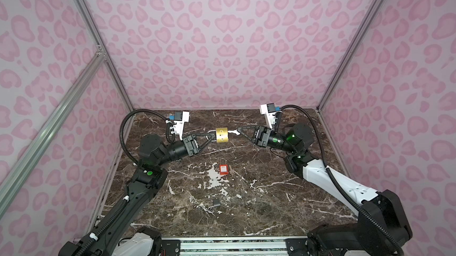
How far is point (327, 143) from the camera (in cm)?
106.1
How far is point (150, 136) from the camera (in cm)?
54.0
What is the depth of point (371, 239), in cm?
43.0
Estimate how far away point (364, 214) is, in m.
0.409
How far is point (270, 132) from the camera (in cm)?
61.9
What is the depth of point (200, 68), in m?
1.058
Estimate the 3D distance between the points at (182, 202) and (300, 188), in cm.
53.8
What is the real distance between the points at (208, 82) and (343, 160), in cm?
84.2
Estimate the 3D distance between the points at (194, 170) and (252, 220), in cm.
33.8
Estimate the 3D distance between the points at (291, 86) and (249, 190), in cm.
65.1
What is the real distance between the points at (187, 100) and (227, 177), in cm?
54.0
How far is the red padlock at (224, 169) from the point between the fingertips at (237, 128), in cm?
33.8
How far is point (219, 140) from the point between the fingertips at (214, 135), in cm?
2.4
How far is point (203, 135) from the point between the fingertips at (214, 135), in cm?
3.8
